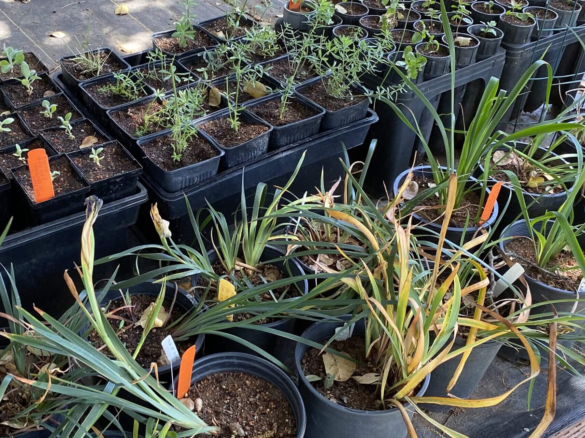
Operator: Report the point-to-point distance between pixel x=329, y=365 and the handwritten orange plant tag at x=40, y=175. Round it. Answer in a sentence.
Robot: Going straight from pixel x=329, y=365 to the handwritten orange plant tag at x=40, y=175 covers 18 in.
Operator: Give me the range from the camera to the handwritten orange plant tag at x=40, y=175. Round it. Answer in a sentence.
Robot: The z-distance from the camera to the handwritten orange plant tag at x=40, y=175 is 44 in.
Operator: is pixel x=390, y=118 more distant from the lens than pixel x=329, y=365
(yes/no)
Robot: yes
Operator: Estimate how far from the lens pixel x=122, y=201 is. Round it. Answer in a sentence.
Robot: Looking through the camera, pixel x=122, y=201 is about 49 in away.
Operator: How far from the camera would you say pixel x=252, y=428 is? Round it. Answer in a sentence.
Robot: The camera is separated from pixel x=252, y=428 by 40 in.
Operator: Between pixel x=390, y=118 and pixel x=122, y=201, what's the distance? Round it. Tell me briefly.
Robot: Straight-line distance, pixel x=390, y=118 to pixel x=122, y=201: 23 in.
